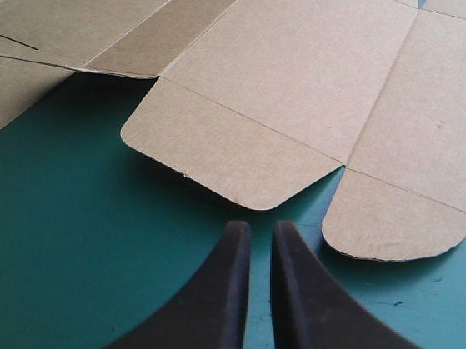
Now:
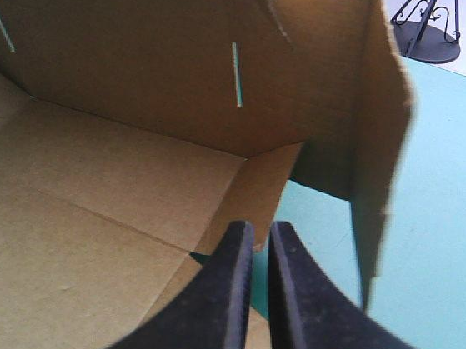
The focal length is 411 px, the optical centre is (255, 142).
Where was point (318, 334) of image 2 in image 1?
on the gripper
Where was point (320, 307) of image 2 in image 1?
on the gripper
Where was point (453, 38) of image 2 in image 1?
out of view
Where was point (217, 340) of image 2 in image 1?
on the gripper
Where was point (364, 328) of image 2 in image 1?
on the gripper
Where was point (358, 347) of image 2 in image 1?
on the gripper
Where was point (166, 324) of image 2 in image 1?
on the gripper
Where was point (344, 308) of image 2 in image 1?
on the gripper
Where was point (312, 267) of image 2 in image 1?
on the gripper
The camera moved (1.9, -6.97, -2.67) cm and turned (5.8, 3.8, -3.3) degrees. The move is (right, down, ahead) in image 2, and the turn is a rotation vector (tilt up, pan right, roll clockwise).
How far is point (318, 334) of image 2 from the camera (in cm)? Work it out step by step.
Match in image 1: it moves with the camera, so can't triangulate
Estimated depth ≈ 6.7 cm
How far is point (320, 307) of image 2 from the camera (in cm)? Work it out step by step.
Match in image 1: it moves with the camera, so can't triangulate
Estimated depth ≈ 7.6 cm
